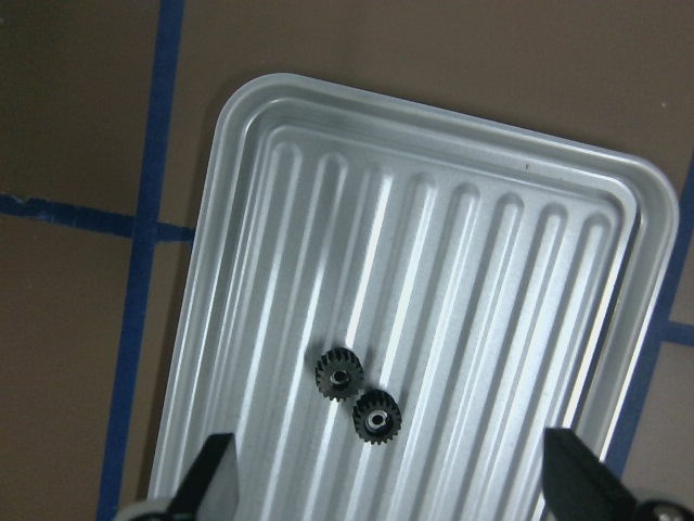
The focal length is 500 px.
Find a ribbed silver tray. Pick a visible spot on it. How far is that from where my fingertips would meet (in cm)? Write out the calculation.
Where the fingertips would meet: at (386, 442), depth ≈ 16.0 cm
Ribbed silver tray: at (272, 217), depth ≈ 22.3 cm
Ahead = object depth − fingertip depth = 22.3 − 16.0 = 6.3 cm
Right of the fingertips ≈ -4.6 cm
Down from the fingertips ≈ -7.7 cm
Straight-line distance = √(ahead² + right² + down²) = √(6.3² + (-4.6)² + (-7.7)²) = 11.0 cm
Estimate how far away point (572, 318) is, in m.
0.233
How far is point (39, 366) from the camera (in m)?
0.233
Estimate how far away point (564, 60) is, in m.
0.215
